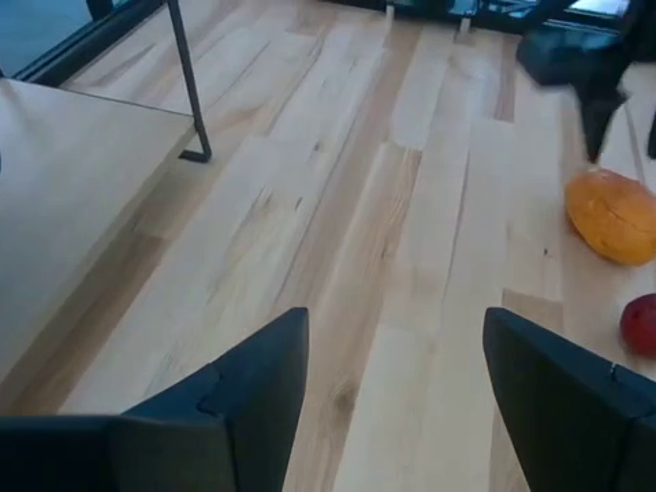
- Range to the surface at (509, 142) (cm)?
= 46.4
- Range to the surface at (293, 279) (cm)?
= 35.2
- Range to the surface at (257, 37) (cm)?
= 59.6
- Range to the surface at (555, 118) (cm)?
= 49.3
